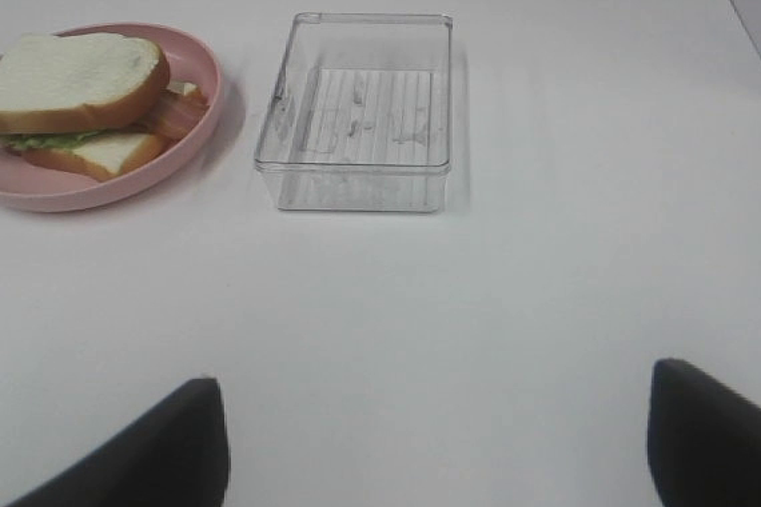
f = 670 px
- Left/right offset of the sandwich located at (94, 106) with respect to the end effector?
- Should be 225 mm left.
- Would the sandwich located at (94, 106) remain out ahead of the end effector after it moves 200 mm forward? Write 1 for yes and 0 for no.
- 1
